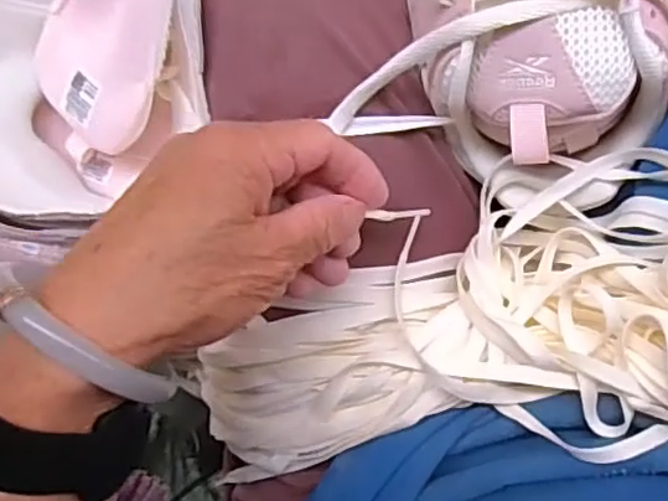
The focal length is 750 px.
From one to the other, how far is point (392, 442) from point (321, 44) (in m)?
0.182

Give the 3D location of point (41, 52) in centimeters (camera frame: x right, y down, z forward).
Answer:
(-15.2, -10.6, 45.1)

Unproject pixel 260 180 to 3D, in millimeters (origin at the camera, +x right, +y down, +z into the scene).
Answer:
(-22, -23, 269)

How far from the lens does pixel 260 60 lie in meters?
0.344

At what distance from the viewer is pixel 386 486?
347 mm

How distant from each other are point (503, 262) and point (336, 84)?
0.112m

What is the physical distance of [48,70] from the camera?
45.0 centimetres

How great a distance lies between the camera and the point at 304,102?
13.33 inches

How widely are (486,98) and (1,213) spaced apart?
0.762ft

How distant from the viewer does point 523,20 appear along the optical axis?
11.91 inches

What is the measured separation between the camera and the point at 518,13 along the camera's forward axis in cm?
30.2

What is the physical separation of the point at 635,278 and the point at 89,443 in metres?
0.234

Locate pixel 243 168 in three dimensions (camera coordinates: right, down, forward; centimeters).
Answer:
(-2.8, -2.7, 26.4)

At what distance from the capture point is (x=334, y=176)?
11.90 inches

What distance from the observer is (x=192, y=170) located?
26.1 centimetres

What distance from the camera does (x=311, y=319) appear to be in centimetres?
36.0
